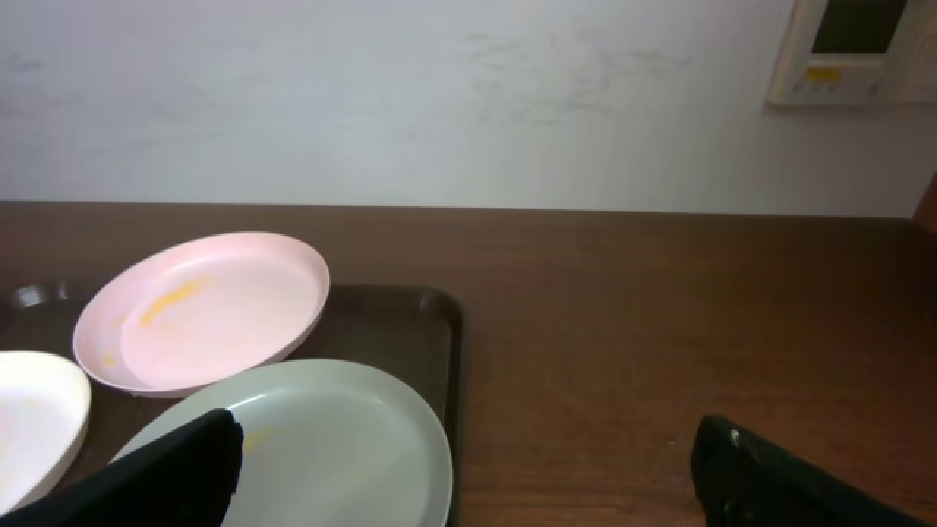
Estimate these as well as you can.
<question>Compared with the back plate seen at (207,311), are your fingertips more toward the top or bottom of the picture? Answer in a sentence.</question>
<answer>The fingertips are nearer the bottom of the picture than the back plate seen at (207,311).</answer>
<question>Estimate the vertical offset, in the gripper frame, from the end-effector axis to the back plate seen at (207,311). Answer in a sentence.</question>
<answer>For the arm to point straight at the back plate seen at (207,311), its up/down shift in the gripper's own frame is 13.4 cm down.</answer>
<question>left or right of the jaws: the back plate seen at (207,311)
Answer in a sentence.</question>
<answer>Compared with the jaws, the back plate seen at (207,311) is off to the left.</answer>
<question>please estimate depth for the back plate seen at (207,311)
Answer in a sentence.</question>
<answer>The depth of the back plate seen at (207,311) is 40.3 cm.</answer>
